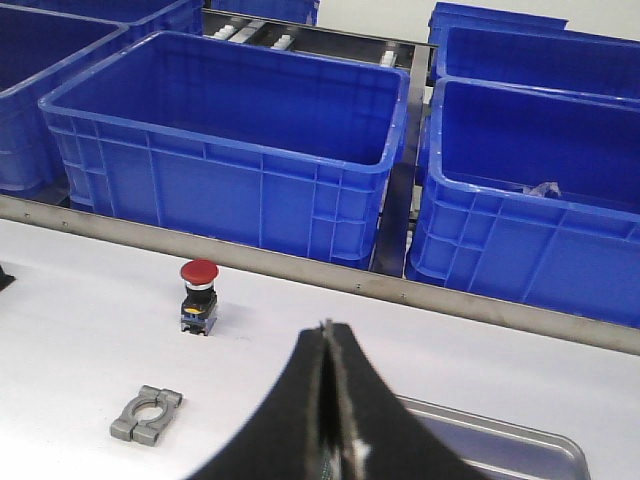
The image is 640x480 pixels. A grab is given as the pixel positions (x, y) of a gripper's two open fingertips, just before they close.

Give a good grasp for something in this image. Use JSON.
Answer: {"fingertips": [[170, 294], [228, 292]]}

